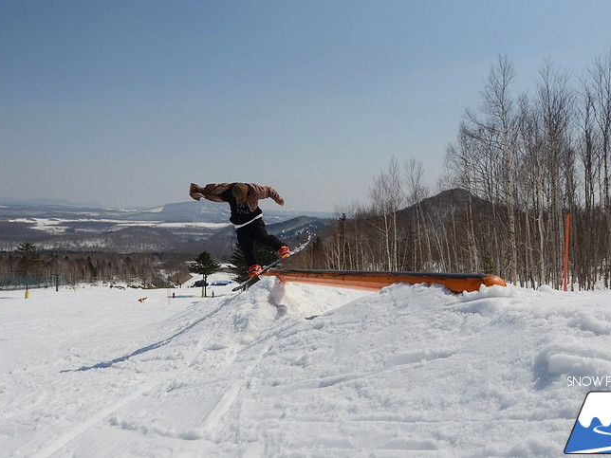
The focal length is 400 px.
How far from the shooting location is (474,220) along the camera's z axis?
82.4 ft

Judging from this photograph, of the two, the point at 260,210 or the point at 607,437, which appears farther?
the point at 260,210

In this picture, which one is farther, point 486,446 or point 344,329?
point 344,329

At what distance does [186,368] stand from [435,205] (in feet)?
91.9

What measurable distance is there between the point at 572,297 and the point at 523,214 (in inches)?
798

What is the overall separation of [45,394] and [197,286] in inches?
2615

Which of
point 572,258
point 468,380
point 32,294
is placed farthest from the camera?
point 32,294

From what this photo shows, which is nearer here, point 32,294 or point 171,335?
point 171,335

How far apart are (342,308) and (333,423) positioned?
2.10 meters

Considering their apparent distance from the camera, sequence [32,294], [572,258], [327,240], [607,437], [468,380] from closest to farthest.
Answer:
[607,437], [468,380], [572,258], [32,294], [327,240]

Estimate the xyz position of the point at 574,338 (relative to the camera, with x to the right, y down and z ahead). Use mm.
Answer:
(1538, 631, 2288)

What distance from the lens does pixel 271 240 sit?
23.6 ft

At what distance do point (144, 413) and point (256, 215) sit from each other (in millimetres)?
4399

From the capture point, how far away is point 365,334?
142 inches

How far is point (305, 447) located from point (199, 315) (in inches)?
262

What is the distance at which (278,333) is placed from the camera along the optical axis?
4.85 m

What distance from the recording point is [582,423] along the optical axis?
182cm

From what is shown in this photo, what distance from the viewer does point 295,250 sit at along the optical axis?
764 centimetres

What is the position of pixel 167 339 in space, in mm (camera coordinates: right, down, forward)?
(-2328, 1873, 6750)

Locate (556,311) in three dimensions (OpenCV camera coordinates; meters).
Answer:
(1.68, 0.55, 2.67)

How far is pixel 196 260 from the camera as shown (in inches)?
1950

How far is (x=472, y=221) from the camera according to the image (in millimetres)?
22106

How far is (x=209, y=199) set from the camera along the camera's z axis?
721cm
